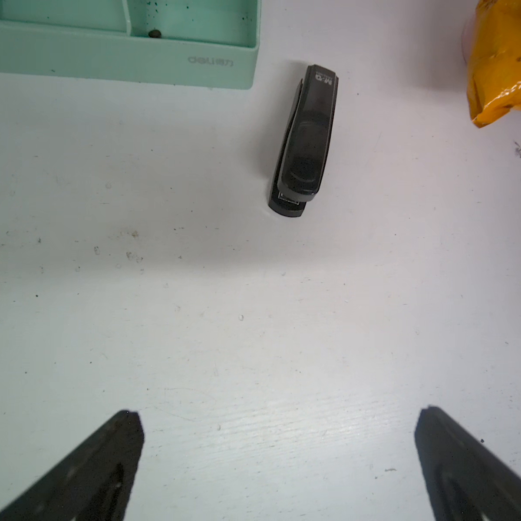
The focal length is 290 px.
Confirm or deny: the stapler @ <305, 139> is wider than 7 cm.
No

Find the distance between the yellow tea bag @ <514, 64> and the stapler @ <305, 139>.
13.1 cm

